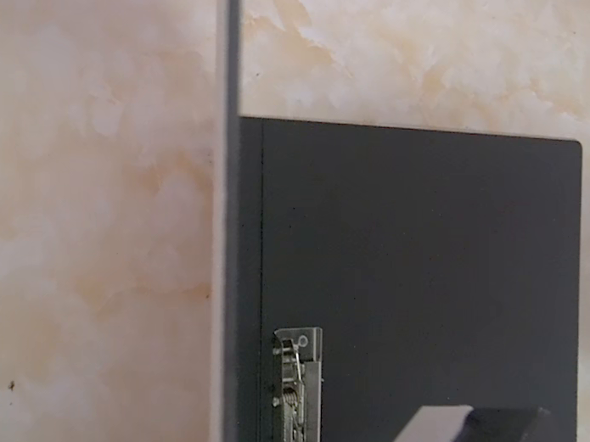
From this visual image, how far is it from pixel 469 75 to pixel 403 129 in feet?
0.208

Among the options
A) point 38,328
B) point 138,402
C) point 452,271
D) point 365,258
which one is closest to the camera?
point 38,328

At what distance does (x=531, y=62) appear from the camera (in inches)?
15.26

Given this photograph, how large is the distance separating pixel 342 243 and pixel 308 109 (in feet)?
0.227

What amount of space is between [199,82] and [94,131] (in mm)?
57

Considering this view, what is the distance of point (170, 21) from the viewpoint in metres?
0.271

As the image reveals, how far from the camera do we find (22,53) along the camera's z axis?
23.8cm

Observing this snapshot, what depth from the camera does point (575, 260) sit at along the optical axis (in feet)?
1.300

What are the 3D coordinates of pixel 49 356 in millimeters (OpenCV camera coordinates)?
(-112, 58, 246)

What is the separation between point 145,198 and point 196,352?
2.99 inches

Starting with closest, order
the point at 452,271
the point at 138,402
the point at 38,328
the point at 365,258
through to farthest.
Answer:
the point at 38,328
the point at 138,402
the point at 365,258
the point at 452,271

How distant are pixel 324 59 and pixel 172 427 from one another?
195mm

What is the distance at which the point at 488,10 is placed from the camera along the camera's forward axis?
36.9cm

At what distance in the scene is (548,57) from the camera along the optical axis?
1.295 feet

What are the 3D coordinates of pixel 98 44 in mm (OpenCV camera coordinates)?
(-92, -76, 254)

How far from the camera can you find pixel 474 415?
19.2cm

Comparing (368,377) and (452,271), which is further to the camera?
(452,271)

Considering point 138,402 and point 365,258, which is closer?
point 138,402

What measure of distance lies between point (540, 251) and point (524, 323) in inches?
1.70

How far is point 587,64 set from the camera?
1.353 ft

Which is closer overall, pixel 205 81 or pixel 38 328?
pixel 38 328

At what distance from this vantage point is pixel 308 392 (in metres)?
0.302

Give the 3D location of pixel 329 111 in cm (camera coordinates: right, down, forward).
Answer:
(1.6, -5.5, 31.5)
